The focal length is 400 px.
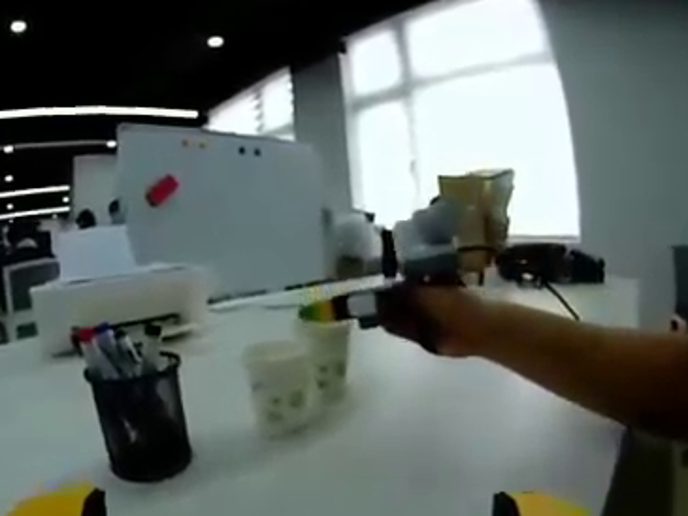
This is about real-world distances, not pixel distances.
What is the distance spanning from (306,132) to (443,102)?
4.563 feet

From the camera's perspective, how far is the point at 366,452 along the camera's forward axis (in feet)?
1.083

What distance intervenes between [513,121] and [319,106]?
68.84 inches

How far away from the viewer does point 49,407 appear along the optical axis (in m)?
0.405

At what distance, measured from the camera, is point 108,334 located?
1.035 feet

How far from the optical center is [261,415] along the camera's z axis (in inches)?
14.53

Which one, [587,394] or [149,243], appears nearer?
[587,394]

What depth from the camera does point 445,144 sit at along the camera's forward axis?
262.7 centimetres

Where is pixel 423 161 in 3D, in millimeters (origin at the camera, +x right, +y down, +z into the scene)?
(577, -703, 2772)

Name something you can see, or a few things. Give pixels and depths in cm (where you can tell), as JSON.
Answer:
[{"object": "white printer", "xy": [119, 306], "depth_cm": 76.0}, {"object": "black mesh pen holder", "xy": [140, 417]}]

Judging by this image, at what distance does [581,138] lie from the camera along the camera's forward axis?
1954 millimetres

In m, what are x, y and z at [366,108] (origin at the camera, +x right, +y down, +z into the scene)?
(0.208, -1.221, 3.074)

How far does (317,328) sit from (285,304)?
740mm

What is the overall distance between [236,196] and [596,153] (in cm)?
196.2

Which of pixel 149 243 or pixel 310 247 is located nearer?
pixel 149 243

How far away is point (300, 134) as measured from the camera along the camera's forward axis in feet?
11.667

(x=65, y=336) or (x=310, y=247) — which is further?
(x=310, y=247)

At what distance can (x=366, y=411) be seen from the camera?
42.0 cm
